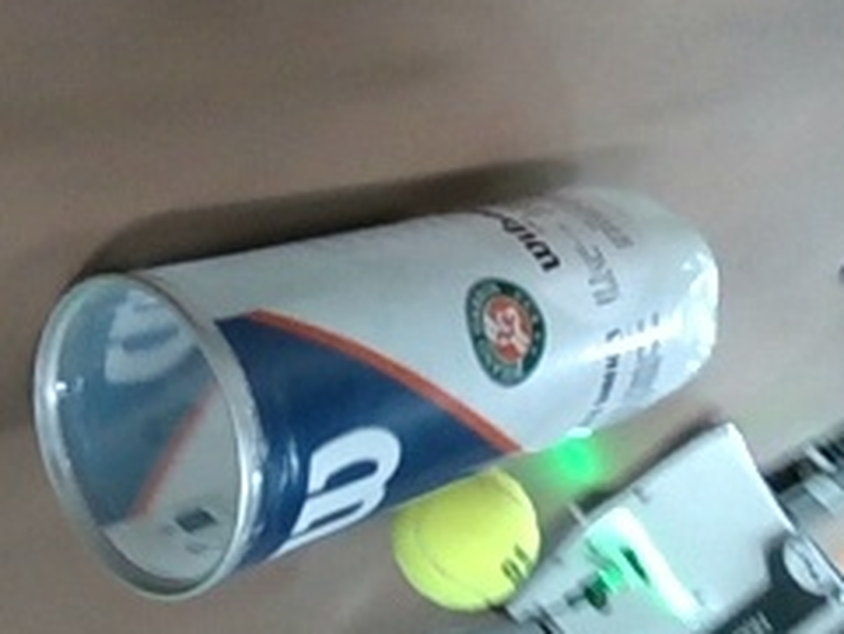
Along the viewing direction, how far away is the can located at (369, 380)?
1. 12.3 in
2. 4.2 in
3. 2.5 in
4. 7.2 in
1.
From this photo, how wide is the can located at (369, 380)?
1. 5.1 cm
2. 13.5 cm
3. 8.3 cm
3.
